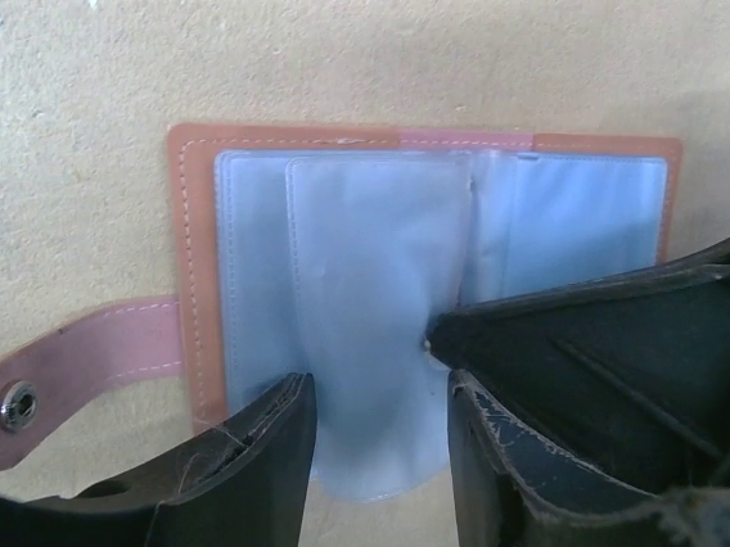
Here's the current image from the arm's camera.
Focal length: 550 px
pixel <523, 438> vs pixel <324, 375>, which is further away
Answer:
pixel <324, 375>
